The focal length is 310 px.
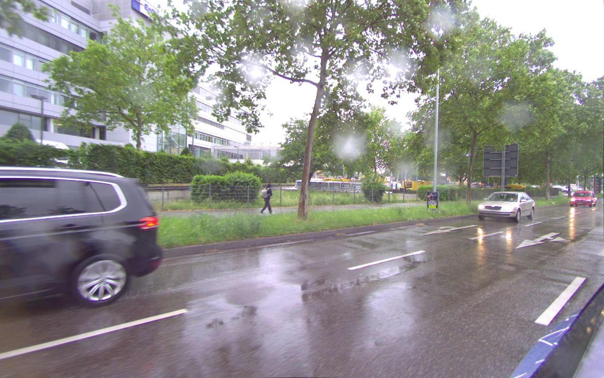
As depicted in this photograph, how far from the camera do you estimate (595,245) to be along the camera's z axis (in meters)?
8.61

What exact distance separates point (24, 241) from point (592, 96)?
46.1 m

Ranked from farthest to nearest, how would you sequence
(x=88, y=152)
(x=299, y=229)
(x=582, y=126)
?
(x=582, y=126) → (x=88, y=152) → (x=299, y=229)

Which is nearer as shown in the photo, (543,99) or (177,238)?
(177,238)

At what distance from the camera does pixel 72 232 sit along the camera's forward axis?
3727 mm

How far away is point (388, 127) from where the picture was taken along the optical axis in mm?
46641

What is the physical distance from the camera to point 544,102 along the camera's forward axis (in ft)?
57.7

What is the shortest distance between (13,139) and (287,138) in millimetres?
23297

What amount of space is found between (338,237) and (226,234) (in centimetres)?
391

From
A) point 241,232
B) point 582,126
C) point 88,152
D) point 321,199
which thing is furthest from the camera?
point 582,126

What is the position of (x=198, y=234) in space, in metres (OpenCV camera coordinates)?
(-2.43, 1.16, 7.64)

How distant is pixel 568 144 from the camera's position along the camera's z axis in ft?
112

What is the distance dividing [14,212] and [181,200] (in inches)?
596

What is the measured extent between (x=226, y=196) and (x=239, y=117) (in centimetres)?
790

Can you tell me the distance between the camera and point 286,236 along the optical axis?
8.74m

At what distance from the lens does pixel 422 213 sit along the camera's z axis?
50.8 feet

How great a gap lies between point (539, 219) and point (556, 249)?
9.92 m

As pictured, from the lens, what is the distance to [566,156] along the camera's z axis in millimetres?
40832

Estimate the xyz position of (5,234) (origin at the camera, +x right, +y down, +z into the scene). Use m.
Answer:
(-3.09, 0.50, 3.30)

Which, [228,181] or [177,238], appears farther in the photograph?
[228,181]

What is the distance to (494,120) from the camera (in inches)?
913

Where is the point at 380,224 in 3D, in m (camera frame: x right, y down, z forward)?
(3.11, 1.41, 11.70)

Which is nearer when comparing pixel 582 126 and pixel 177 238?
pixel 177 238
